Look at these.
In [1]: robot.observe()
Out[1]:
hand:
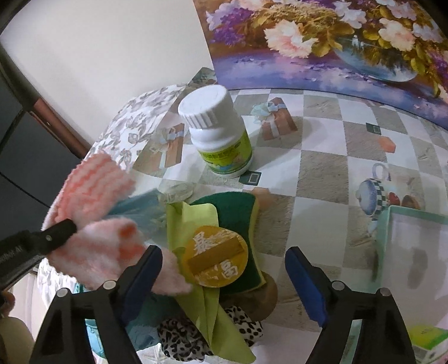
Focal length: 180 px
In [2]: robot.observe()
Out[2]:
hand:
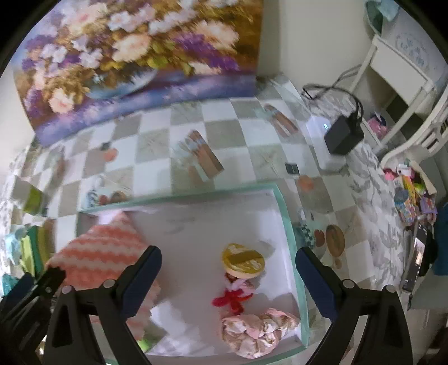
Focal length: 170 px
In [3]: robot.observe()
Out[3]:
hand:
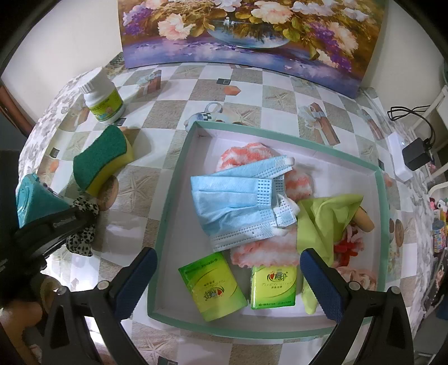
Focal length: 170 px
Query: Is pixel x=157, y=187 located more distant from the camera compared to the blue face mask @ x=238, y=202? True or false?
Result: True.
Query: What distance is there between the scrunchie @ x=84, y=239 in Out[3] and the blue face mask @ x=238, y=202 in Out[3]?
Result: Close to 18.9 centimeters.
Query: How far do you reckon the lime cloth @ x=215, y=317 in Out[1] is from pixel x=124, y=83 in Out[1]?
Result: 69.5 centimeters
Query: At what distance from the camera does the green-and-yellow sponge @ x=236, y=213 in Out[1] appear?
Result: I'd say 16.5 centimeters.
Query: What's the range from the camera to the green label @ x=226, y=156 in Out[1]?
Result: 18.7 centimeters.
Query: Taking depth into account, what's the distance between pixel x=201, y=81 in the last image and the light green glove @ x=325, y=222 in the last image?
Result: My estimate is 30.9 centimeters.
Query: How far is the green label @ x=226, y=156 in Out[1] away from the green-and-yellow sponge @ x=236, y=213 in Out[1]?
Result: Looks like 5.9 centimeters.
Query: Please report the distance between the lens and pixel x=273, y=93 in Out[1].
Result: Estimated at 29.3 centimeters.
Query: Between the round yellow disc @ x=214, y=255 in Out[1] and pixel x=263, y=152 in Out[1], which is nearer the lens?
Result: Looks like the round yellow disc @ x=214, y=255 in Out[1].
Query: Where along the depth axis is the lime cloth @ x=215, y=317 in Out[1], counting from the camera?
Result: I'd estimate 10.6 centimeters.
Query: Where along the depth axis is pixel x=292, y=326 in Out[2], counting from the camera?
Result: Its depth is about 15.8 centimeters.
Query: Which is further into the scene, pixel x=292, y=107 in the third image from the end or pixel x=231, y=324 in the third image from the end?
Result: Pixel x=292, y=107 in the third image from the end, I'd say.
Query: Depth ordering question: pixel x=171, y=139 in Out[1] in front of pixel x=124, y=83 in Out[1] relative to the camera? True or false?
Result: True.
